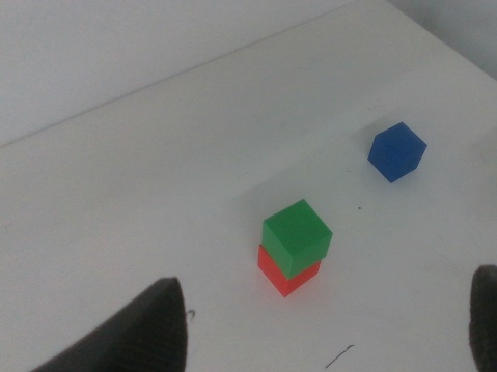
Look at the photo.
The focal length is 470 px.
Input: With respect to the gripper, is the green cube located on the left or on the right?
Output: From what I can see, left.
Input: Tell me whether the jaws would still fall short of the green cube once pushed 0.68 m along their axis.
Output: no
